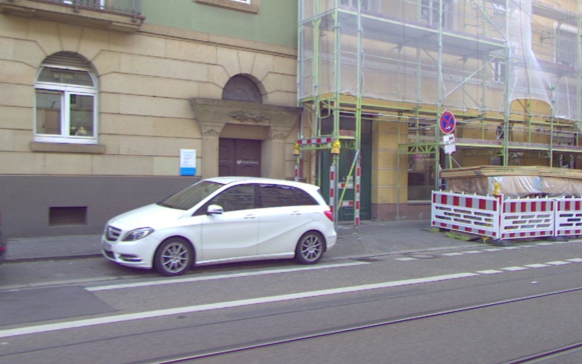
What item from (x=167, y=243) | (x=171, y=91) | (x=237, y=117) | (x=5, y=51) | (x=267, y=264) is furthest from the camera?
(x=237, y=117)

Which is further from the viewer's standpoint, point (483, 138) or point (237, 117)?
point (483, 138)

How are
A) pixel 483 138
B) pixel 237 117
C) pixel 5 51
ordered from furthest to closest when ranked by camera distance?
1. pixel 483 138
2. pixel 237 117
3. pixel 5 51

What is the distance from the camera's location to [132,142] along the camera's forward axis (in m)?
11.8

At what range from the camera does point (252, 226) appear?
9125 mm

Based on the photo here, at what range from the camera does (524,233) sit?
46.6ft

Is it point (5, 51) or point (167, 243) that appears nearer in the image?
point (167, 243)

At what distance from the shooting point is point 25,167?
10517 millimetres

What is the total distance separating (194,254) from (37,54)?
18.7 ft

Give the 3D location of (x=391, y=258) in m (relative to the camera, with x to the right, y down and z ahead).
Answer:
(1.82, 1.35, 9.80)

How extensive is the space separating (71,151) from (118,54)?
7.76ft

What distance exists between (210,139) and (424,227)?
6.11 m

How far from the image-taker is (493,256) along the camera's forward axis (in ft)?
33.8

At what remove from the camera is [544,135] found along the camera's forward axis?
21.6 metres

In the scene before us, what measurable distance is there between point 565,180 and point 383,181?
5.20 m

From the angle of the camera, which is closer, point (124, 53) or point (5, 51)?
point (5, 51)

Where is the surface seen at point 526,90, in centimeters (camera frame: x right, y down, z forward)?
(770, -291, 1784)

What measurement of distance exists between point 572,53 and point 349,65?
12507 mm

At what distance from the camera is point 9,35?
33.7 ft

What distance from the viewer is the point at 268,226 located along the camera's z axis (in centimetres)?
928

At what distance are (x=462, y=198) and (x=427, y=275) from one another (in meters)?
6.31

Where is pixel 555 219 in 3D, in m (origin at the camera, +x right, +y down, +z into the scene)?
(7.21, 0.99, 14.96)

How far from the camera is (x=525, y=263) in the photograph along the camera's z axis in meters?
9.49
